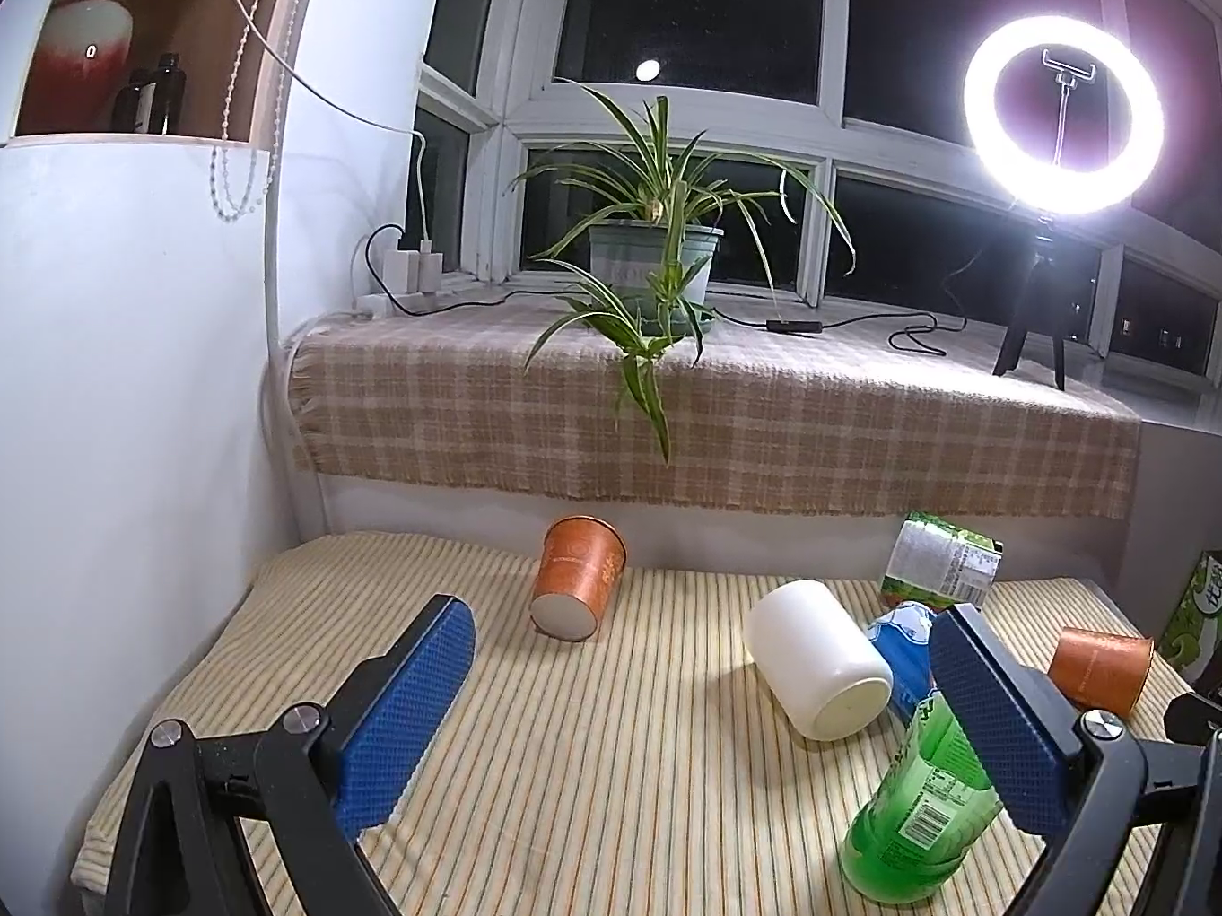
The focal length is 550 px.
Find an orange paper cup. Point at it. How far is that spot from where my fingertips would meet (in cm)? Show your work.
Where the fingertips would meet: at (693, 593), depth ≈ 13.1 cm
Orange paper cup: at (576, 576), depth ≈ 39.7 cm
Ahead = object depth - fingertip depth = 39.7 - 13.1 = 26.6 cm
Right of the fingertips ≈ -8.7 cm
Down from the fingertips ≈ 6.0 cm
Total distance = sqrt(ahead^2 + right^2 + down^2) = sqrt(26.6^2 + (-8.7)^2 + 6.0^2) = 28.6 cm
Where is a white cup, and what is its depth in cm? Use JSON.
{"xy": [815, 658], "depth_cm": 31.7}
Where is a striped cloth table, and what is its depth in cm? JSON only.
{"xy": [606, 777], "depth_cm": 28.3}
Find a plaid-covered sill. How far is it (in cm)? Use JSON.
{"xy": [711, 411], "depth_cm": 47.4}
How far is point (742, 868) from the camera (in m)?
0.231
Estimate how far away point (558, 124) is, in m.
1.021
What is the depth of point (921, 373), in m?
0.518
